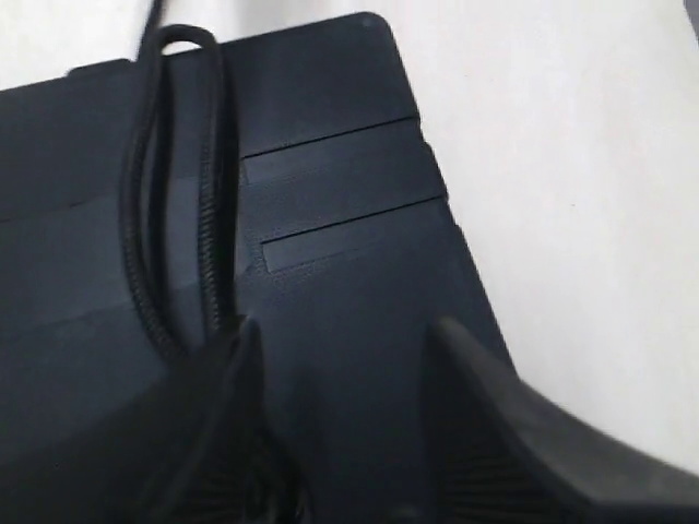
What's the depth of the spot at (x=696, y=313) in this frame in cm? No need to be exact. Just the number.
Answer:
26
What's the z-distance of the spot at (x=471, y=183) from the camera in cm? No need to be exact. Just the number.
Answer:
28
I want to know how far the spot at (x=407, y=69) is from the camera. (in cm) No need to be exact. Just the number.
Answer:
31
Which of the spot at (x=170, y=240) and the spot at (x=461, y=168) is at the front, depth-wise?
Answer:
spot at (x=170, y=240)
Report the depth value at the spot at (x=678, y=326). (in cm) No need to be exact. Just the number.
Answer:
26
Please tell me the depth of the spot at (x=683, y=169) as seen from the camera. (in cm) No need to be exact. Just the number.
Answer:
28
